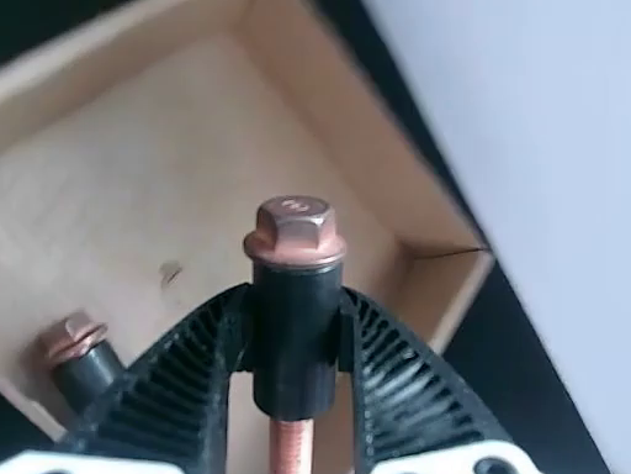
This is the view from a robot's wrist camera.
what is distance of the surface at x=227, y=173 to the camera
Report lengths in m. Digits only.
0.238
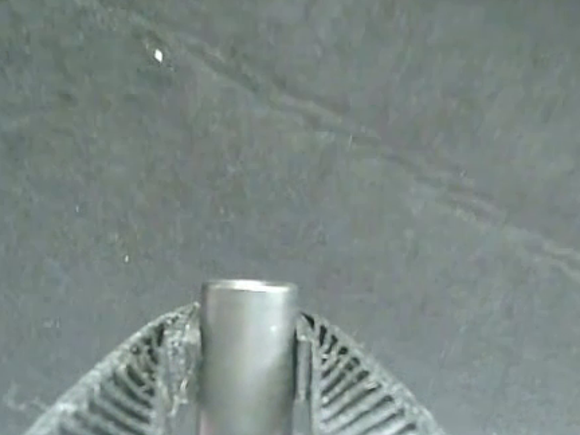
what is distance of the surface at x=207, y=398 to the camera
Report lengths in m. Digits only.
0.119
